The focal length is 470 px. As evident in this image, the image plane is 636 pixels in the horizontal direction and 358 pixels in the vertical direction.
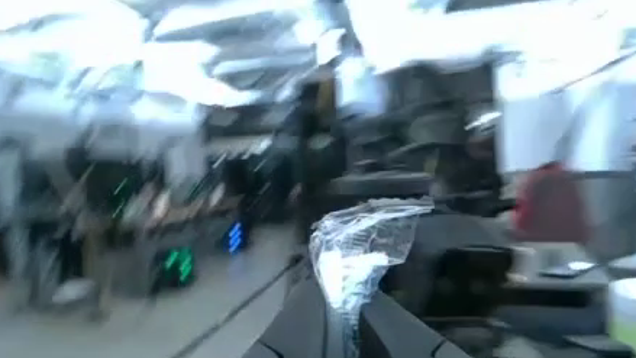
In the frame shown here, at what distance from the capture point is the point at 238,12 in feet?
15.29

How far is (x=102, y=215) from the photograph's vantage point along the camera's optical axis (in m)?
4.77

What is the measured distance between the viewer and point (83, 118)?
4977 mm

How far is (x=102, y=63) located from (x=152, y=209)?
1.64 metres

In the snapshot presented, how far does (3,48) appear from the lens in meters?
4.62

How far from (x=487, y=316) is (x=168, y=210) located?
17.502ft

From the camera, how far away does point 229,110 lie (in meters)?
5.42

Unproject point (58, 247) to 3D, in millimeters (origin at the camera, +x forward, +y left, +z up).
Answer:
(4562, 2646, -691)

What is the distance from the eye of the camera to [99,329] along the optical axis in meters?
3.71

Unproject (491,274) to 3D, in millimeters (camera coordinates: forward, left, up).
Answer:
(234, -86, -48)

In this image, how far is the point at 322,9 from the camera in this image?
466.9 centimetres

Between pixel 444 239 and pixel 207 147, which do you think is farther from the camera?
pixel 207 147

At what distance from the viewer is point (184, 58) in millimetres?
5162

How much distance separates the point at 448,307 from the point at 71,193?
199.34 inches

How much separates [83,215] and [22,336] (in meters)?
1.42

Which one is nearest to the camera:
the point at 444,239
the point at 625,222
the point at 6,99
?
the point at 444,239

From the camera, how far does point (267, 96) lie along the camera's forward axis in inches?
208.51

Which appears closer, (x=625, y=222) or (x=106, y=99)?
(x=625, y=222)

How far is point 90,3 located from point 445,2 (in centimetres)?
339.3

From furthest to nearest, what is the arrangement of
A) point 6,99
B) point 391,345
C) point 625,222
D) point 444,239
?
point 6,99 > point 625,222 > point 444,239 > point 391,345

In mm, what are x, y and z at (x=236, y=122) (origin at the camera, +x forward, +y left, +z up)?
(5441, 945, 645)

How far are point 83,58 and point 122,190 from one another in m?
1.43
